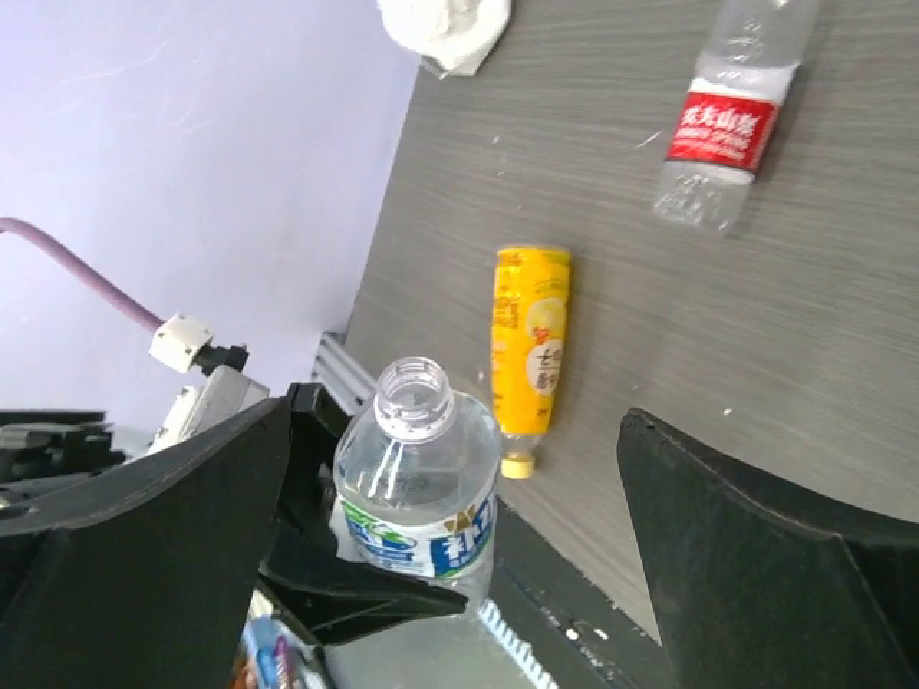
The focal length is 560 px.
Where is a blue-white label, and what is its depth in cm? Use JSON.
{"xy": [441, 549], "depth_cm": 24.2}
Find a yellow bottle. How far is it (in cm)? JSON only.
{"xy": [534, 273], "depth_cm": 49.7}
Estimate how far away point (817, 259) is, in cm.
37.3
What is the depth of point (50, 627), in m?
0.064
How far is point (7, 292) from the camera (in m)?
0.680
